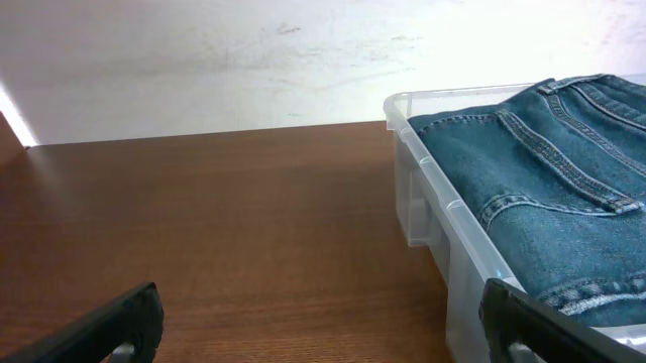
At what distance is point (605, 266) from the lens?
15.3cm

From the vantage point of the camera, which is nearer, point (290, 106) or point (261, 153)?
point (261, 153)

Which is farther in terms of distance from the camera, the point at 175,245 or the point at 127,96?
the point at 127,96

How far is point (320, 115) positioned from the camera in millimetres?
623

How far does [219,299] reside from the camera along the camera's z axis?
0.31m

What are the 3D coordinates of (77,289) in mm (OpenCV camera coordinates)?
(-249, 109, 327)

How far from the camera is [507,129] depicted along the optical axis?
27.8cm

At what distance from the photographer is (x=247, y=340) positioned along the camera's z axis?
27.1cm

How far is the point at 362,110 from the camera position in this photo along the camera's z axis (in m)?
0.62

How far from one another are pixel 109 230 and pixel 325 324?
0.30 meters

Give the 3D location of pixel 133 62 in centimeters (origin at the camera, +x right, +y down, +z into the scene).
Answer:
(-32.9, -20.9, 56.2)

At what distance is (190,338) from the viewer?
0.903 ft

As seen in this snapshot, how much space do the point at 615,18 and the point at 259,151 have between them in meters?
0.64

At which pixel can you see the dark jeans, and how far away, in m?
[546,172], 0.226 m

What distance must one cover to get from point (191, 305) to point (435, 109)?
1.019 ft

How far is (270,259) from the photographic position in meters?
0.34

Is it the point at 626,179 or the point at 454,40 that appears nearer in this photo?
the point at 626,179

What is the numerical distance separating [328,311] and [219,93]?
45.5 centimetres
